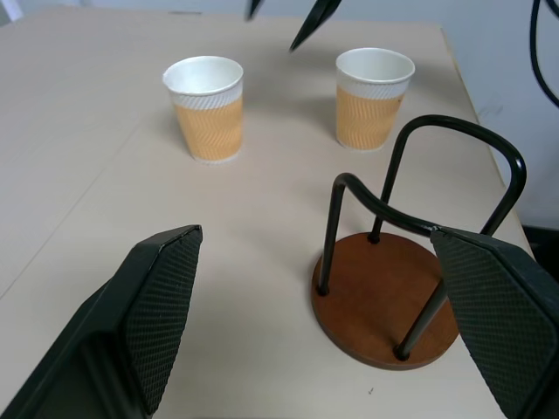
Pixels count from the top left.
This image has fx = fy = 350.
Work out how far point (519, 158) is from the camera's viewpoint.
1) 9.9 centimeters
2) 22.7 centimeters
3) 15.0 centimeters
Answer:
3
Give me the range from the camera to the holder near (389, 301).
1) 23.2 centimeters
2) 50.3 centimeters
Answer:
1
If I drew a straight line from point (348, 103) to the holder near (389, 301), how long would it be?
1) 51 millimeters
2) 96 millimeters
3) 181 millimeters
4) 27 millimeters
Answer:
3
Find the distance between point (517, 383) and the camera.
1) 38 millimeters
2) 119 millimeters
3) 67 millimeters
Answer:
3
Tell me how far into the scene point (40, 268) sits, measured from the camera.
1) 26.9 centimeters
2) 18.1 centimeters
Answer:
1
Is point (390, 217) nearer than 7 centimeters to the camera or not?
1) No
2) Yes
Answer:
1
